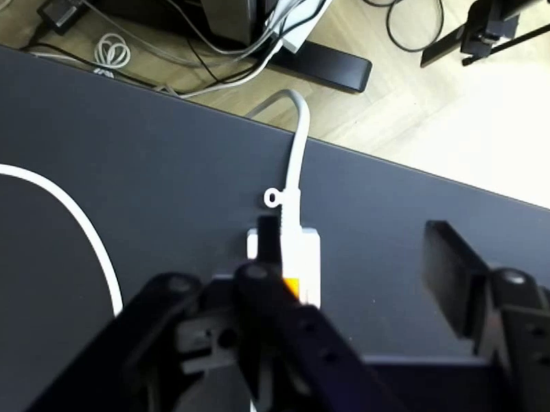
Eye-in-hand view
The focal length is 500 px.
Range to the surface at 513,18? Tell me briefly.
Maybe 37 cm.
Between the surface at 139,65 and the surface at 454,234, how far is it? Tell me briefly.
It comes to 109 cm.
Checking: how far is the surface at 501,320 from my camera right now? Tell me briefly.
Estimated at 10 cm.
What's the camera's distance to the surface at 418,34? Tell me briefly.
Depth: 121 cm.
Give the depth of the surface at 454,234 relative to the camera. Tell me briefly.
Roughly 15 cm from the viewpoint.
